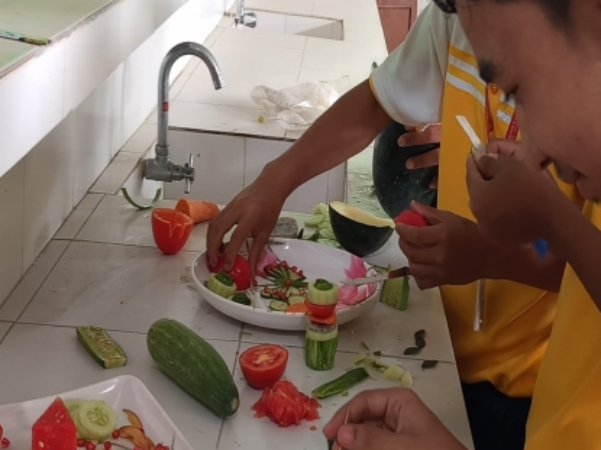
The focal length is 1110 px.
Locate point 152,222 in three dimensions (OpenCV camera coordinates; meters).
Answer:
(-0.29, -0.01, 2.24)

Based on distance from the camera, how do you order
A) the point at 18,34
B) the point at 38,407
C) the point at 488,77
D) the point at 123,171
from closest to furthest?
the point at 488,77 → the point at 18,34 → the point at 38,407 → the point at 123,171

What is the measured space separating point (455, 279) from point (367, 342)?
220 millimetres

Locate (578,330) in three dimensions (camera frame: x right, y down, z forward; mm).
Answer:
(377, 143, 1476)

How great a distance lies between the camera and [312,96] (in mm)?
3088

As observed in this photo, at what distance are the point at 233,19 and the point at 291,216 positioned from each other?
238cm

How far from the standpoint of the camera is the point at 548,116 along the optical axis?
86 cm

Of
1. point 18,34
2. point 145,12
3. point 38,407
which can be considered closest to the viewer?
point 18,34

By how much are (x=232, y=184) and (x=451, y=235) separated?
1.13 m

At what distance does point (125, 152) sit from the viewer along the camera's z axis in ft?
9.41

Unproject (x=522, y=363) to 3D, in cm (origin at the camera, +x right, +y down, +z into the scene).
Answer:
(38, 24, 187)

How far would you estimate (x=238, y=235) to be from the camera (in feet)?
6.65

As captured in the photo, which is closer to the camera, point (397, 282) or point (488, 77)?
point (488, 77)

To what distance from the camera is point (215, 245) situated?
6.72 ft

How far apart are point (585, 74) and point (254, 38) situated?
3.56 m

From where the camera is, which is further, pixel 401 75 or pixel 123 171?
pixel 123 171

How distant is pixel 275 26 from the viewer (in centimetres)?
507

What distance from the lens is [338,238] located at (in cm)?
229

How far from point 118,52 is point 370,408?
68 centimetres

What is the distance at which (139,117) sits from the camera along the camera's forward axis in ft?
10.2

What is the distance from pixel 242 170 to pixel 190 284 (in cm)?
76

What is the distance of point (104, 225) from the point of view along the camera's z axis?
2.36 meters

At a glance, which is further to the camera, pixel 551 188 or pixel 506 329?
pixel 506 329
